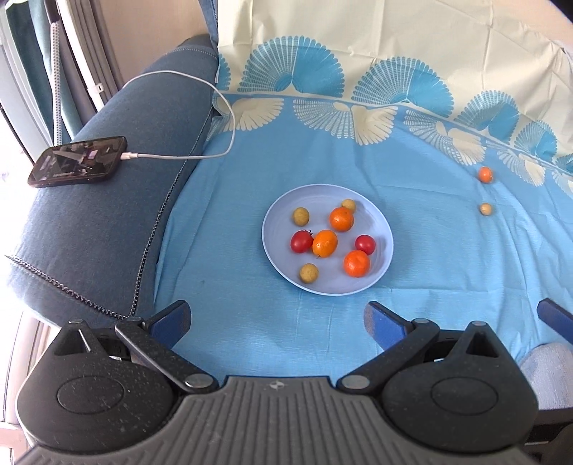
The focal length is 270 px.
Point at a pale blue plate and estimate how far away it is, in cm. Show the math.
Pixel: (380, 229)
Opposite edges: (261, 240), (393, 240)
Span in pixels = 393 - 261 = 132 px
Real span: about 19.3 cm
Distance from the camera = focal length * real span / span in pixels = 270 * 19.3 / 132 = 39.5 cm
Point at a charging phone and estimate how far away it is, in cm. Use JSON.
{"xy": [78, 166], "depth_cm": 25.6}
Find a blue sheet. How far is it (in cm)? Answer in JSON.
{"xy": [233, 322], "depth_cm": 32.7}
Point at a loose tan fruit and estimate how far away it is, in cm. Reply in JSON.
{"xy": [485, 208], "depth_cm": 41.9}
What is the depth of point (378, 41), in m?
0.467
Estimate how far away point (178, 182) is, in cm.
42.5
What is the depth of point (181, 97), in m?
0.420
